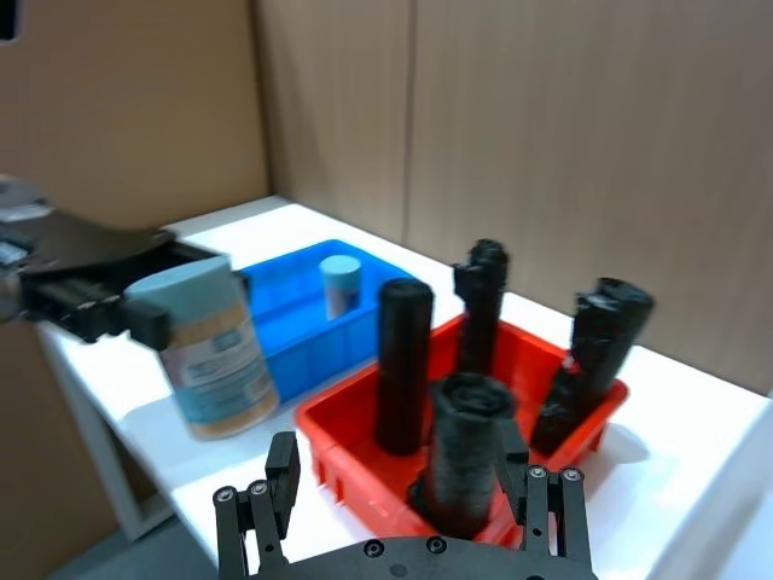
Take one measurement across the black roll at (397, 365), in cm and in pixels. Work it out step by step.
Real span ≈ 3.9 cm
Endpoints: (379, 365), (427, 367)
Span in pixels = √((427 - 379)² + (367 - 365)²) = 48 px
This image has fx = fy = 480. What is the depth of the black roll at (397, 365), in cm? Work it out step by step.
Distance = focal length · real span / span in pixels = 480 · 3.9 / 48 = 39.0 cm
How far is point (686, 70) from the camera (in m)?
0.46
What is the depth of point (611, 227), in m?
0.56
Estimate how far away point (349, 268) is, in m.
0.56
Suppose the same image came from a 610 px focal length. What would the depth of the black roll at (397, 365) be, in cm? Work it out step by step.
Distance = focal length · real span / span in pixels = 610 · 3.9 / 48 = 49.6 cm
